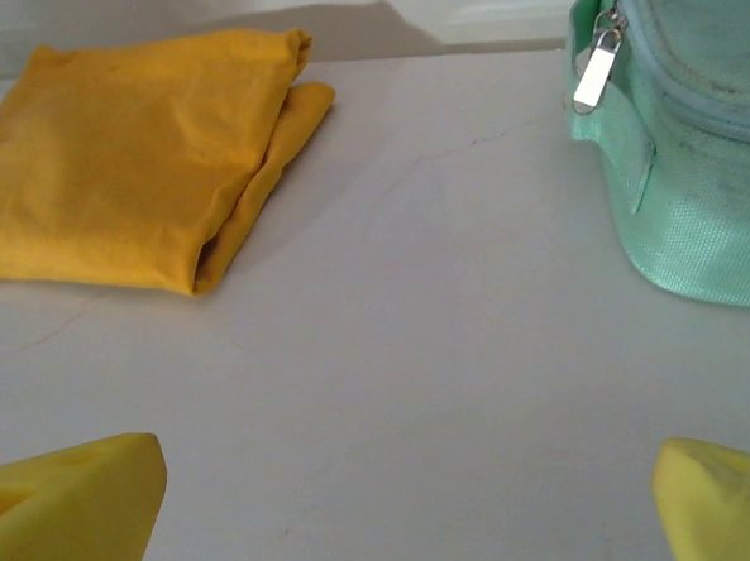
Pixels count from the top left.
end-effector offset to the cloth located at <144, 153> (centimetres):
left: 16, up: 1, forward: 23
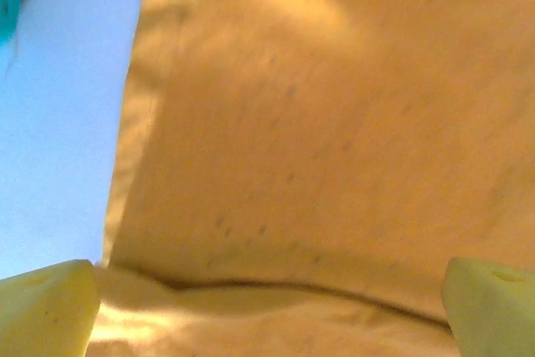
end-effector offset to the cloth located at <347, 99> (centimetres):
right: 4, up: 1, forward: 10
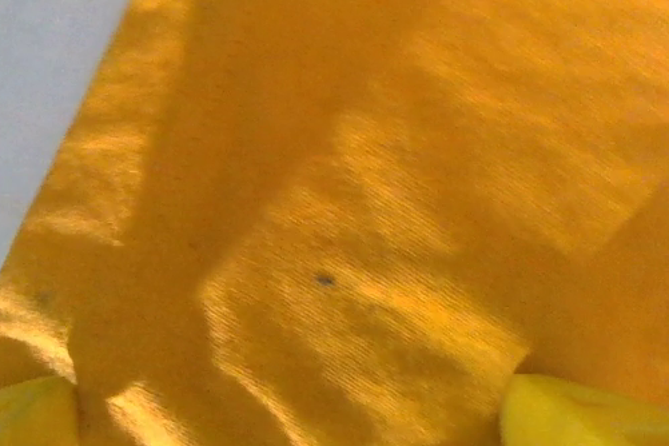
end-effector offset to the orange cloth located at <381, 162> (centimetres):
right: 2, up: 4, forward: 1
